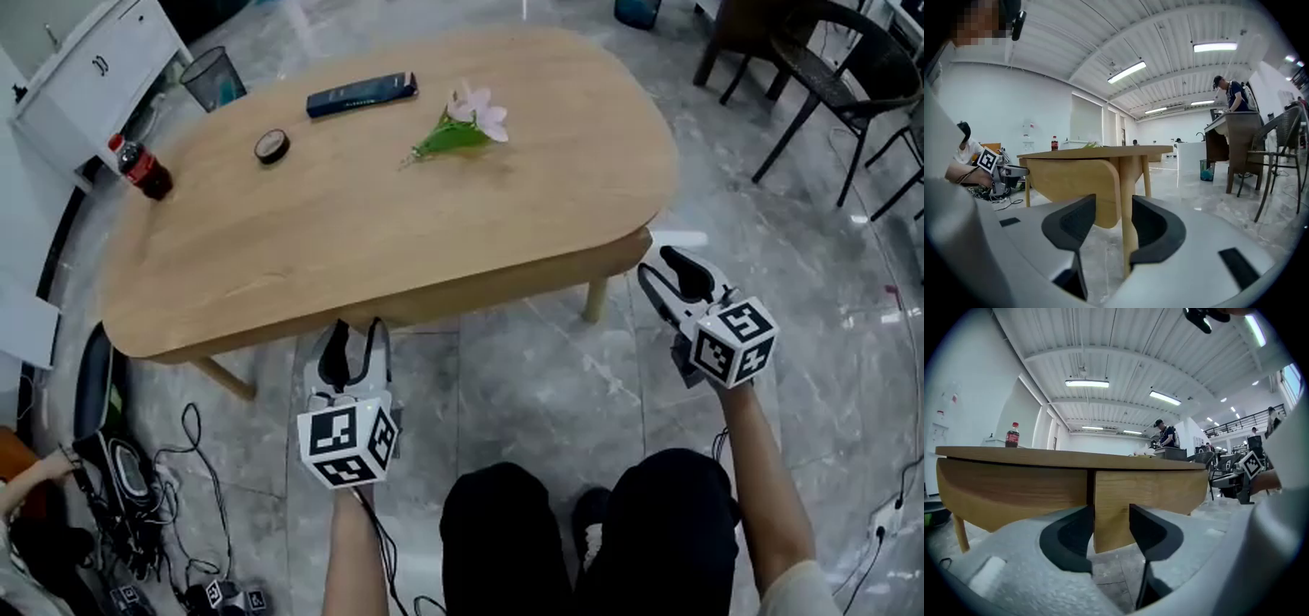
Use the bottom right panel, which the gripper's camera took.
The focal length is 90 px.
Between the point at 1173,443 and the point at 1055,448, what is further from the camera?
the point at 1055,448

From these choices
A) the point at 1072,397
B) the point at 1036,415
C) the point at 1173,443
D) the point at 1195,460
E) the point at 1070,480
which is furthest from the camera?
the point at 1072,397

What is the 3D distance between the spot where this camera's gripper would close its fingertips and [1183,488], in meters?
0.142

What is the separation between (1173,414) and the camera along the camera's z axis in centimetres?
363.0

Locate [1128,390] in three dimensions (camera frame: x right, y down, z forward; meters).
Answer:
(0.445, -2.359, 2.575)

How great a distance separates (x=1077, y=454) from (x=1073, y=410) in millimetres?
4776

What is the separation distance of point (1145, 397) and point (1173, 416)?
5.942 ft

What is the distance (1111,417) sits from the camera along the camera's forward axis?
4468 millimetres

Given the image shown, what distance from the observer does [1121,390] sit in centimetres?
263.4

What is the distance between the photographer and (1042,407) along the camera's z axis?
8.329ft

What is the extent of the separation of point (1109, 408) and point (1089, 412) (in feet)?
3.032

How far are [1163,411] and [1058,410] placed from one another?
4688 millimetres

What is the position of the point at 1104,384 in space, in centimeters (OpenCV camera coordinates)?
(-28.3, -202.6, 197.7)

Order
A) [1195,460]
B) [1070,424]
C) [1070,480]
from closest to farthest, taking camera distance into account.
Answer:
[1070,480]
[1195,460]
[1070,424]

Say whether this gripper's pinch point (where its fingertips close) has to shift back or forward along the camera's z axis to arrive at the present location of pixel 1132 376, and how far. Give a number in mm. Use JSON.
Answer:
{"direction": "forward", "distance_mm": 1908}

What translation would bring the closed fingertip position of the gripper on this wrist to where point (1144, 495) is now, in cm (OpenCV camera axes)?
(3.2, -0.6, 0.6)

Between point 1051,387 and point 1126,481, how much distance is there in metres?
3.892

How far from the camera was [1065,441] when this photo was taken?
5.070 metres

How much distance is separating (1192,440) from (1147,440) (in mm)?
2984

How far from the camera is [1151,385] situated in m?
2.281

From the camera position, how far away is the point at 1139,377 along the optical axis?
6.696ft

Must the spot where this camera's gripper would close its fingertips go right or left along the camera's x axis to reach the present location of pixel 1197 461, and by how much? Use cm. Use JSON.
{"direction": "right", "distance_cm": 128.1}

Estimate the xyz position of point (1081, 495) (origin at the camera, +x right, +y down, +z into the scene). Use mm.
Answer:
(-42, 44, 106)

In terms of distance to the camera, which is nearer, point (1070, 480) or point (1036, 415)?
point (1070, 480)

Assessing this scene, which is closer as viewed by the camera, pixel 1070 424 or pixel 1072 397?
pixel 1072 397

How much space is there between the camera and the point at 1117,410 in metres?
3.840

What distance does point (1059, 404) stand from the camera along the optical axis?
2.826 metres
